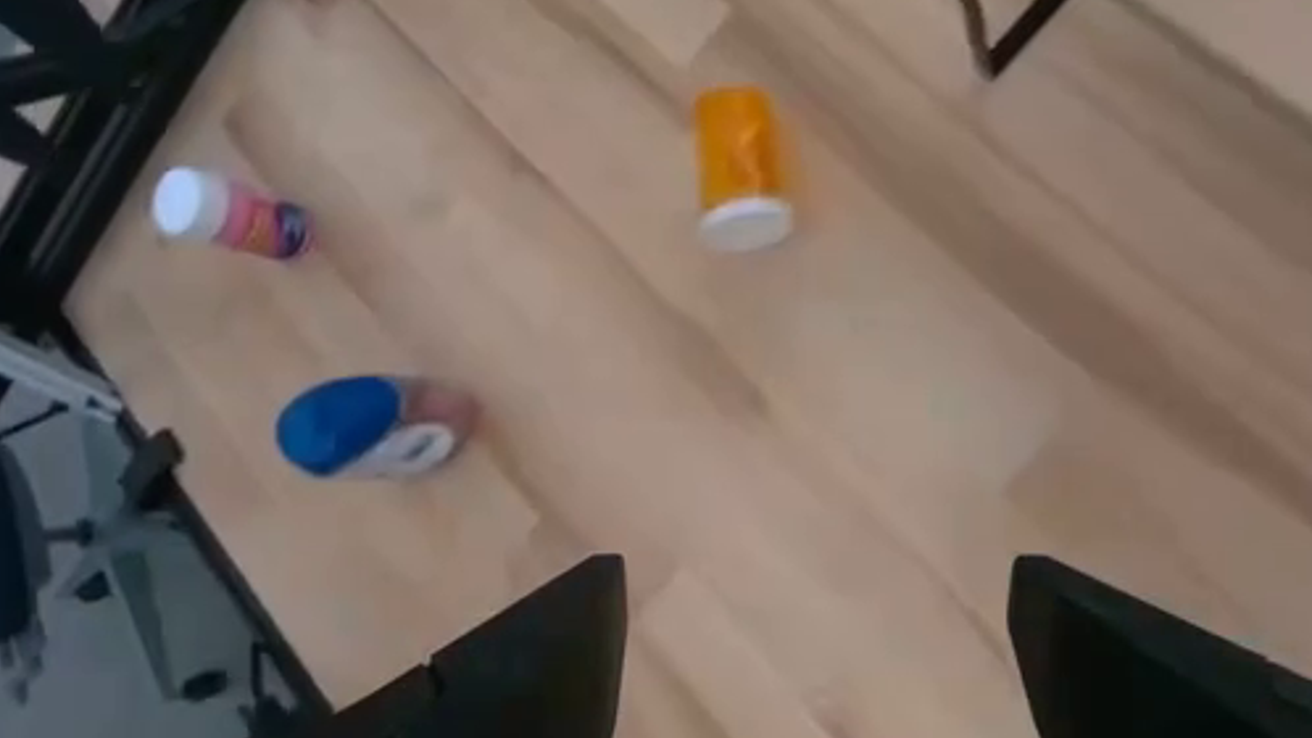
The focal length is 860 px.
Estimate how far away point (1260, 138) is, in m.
0.357
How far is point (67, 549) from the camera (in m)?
1.590
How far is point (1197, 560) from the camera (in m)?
0.362
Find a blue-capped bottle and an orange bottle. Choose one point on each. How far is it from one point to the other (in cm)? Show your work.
Blue-capped bottle: pixel (375, 425), depth ≈ 42.9 cm
Orange bottle: pixel (744, 198), depth ≈ 39.3 cm
Gap in the image plane ≈ 21.3 cm
Depth gap = 42.9 − 39.3 = 3.6 cm
Distance = √(gap in the image plane² + depth gap²) = √(21.3² + 3.6²) = 21.6 cm
